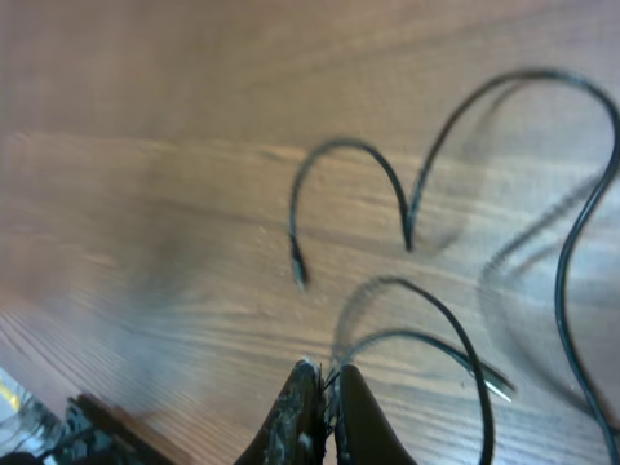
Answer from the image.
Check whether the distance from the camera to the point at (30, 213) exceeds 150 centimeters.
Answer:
No
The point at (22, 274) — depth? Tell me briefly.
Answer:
Depth: 76.3 centimeters.
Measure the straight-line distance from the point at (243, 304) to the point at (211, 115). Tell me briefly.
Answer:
~21.4 centimeters
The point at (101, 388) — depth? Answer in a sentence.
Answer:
The point at (101, 388) sits about 59.0 centimeters away.
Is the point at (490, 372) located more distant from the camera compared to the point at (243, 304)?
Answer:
No
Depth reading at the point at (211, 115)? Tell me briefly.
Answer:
Around 47.8 centimeters.
